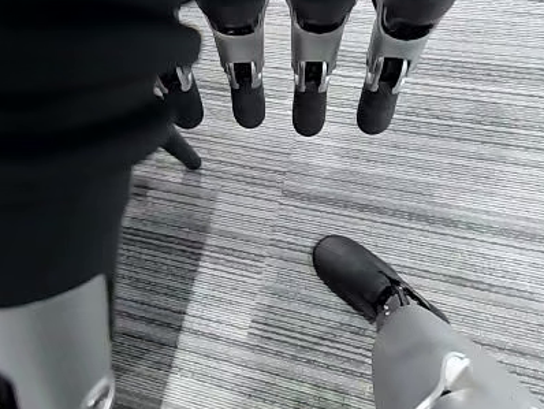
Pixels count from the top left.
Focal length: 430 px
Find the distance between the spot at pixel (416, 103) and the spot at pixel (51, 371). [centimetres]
59.3 cm
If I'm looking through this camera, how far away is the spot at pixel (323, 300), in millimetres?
540 mm
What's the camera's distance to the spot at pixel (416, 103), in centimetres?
59.0 cm
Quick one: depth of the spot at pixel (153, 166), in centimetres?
63.8 cm
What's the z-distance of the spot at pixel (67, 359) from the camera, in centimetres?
7.1 cm
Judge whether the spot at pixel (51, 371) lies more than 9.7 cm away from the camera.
no
